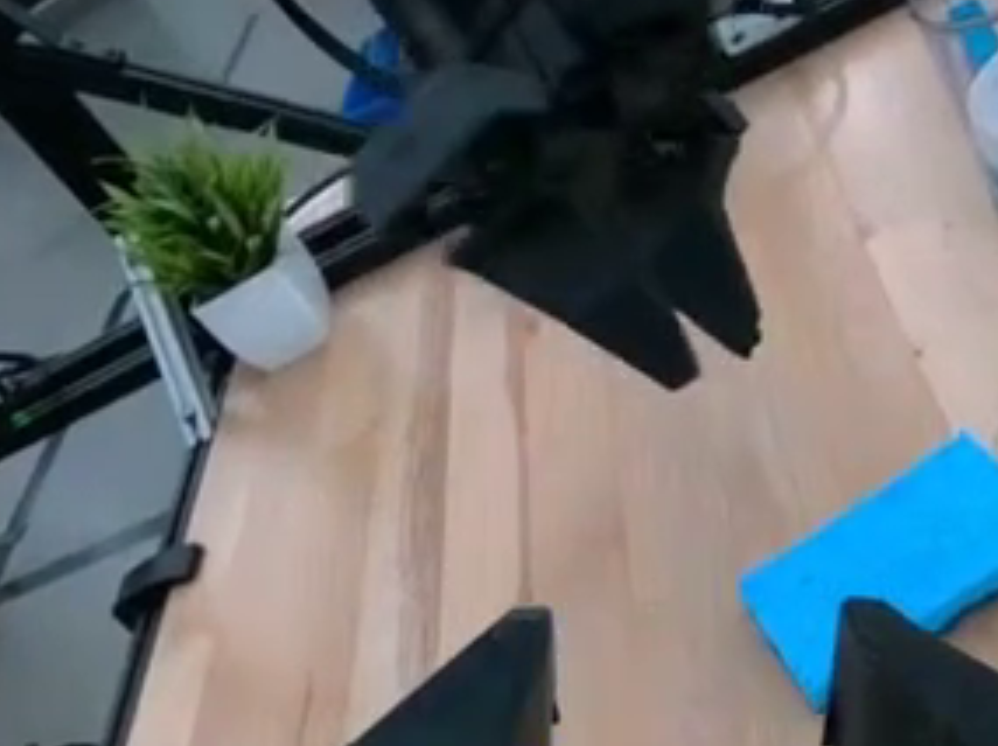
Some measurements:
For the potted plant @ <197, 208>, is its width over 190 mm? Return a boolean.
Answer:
false
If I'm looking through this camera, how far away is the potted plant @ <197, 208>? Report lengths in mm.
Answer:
approx. 673 mm
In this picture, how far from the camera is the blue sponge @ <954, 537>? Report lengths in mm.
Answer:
approx. 391 mm
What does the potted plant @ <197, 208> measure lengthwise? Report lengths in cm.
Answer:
approx. 14.9 cm
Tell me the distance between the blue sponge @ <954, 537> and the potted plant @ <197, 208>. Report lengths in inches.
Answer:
approx. 19.1 in
